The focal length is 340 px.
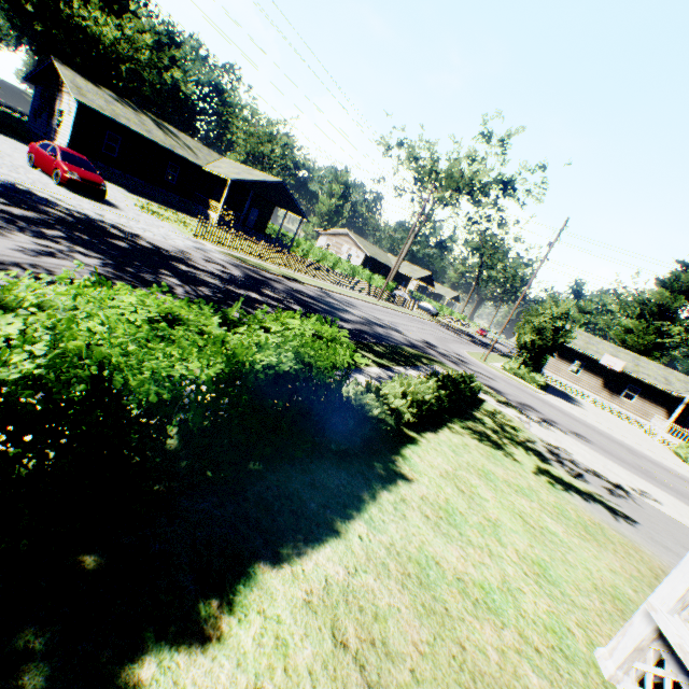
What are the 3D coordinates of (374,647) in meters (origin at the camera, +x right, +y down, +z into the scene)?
(0.25, 2.60, 2.96)

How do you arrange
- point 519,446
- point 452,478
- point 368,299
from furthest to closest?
point 368,299 > point 519,446 > point 452,478

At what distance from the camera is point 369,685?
2678 millimetres

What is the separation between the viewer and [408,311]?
1641 inches

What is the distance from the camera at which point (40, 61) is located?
72.5 metres

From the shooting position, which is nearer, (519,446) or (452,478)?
(452,478)

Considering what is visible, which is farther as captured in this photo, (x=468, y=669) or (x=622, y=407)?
(x=622, y=407)

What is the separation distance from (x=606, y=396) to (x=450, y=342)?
18475 millimetres

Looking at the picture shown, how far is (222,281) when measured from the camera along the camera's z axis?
1305 cm

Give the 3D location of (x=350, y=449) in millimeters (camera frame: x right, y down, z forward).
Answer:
(96, 1694, 5559)

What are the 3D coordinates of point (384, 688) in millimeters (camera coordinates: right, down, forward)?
(317, 2699, 2703)

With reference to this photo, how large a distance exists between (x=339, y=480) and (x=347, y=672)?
230 cm

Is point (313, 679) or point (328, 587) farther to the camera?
point (328, 587)

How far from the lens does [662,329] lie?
41188mm

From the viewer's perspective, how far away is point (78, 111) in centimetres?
2506

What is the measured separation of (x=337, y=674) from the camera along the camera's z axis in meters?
2.65

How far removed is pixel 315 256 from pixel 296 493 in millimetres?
43991

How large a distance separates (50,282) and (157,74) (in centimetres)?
7253

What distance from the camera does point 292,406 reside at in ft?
13.1

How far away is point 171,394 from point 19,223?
33.5 ft

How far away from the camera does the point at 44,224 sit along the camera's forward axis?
31.9 feet

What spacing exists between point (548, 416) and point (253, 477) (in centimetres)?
1790

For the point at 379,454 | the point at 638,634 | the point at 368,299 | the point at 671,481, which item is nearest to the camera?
the point at 638,634
